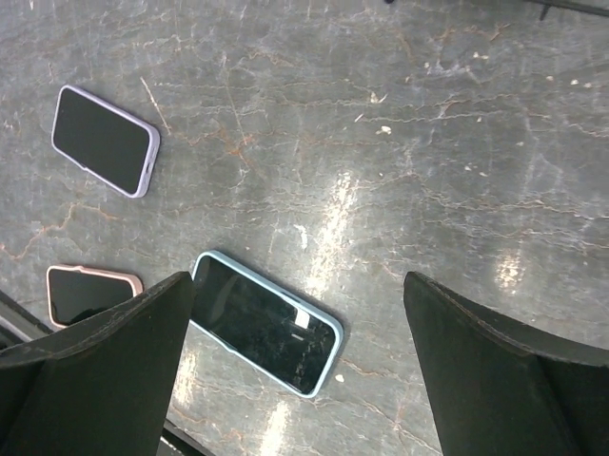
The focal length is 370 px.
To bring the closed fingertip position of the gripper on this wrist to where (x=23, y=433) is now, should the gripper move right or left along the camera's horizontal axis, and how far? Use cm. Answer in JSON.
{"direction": "left", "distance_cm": 4.5}

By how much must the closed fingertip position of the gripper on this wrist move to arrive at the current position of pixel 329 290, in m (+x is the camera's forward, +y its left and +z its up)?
(0.157, -0.024, -0.030)

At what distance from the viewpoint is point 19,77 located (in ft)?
1.494

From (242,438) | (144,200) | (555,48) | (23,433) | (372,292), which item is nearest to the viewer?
(23,433)

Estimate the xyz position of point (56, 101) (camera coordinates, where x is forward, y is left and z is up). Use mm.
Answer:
(430, 287, 149)

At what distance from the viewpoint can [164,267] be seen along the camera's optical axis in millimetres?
381

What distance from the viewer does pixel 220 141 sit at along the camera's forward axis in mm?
339

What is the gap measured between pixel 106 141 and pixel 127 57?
88 mm

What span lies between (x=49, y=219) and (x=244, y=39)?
0.334m

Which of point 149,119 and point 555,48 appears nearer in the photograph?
point 555,48

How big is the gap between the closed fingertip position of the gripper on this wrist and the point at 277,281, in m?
0.180

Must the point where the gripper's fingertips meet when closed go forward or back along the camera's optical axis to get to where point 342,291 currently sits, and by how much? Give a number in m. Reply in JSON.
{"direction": "forward", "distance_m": 0.153}

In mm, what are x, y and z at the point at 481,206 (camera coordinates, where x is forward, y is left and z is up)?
(254, -122, 15)

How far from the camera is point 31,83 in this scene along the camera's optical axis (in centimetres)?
44.6

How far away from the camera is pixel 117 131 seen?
0.376 m

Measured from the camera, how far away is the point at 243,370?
35.0cm

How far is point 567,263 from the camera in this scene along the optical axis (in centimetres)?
23.5

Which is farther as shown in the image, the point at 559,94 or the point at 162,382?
the point at 559,94

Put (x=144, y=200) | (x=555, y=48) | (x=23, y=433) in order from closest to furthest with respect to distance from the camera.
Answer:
1. (x=23, y=433)
2. (x=555, y=48)
3. (x=144, y=200)

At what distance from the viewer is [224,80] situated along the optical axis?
33.1 cm

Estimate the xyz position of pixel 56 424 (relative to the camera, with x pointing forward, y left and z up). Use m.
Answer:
(0.067, 0.045, -0.036)

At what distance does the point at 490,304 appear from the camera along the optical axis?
0.256 meters

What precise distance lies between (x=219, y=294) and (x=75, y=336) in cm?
25.8

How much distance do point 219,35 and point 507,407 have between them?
0.348 m

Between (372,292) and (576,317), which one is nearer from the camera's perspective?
(576,317)

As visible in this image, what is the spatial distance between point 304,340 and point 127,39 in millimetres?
343

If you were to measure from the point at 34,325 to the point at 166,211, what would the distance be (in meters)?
0.289
